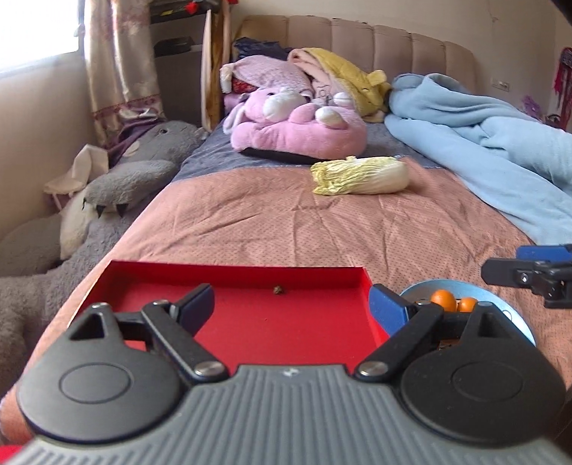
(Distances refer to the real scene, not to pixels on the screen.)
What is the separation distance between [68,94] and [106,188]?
769 millimetres

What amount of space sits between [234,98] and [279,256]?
105.3 cm

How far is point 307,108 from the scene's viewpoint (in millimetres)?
651

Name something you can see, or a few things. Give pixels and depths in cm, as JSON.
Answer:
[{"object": "blue blanket", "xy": [506, 157], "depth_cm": 52.7}, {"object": "pink plush", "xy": [299, 126], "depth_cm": 64.5}, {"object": "red tray", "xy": [250, 319], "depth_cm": 30.2}]

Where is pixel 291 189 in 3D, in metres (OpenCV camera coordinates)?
(0.012, -0.089, 0.572)

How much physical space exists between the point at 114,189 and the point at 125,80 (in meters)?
0.81

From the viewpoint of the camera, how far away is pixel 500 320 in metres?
0.07

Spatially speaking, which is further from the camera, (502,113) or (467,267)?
(502,113)

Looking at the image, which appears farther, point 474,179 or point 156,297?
point 474,179

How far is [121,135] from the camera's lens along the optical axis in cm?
116.6

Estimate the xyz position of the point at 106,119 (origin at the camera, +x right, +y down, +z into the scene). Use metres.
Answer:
(-0.976, -0.595, 1.197)

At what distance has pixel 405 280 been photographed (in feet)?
1.18

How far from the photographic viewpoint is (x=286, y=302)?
1.068 ft

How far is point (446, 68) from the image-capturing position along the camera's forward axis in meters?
1.63

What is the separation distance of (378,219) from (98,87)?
1.49m

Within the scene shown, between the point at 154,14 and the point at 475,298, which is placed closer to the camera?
the point at 475,298

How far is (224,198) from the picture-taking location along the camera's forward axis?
514 mm

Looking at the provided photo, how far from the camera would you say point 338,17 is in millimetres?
1564
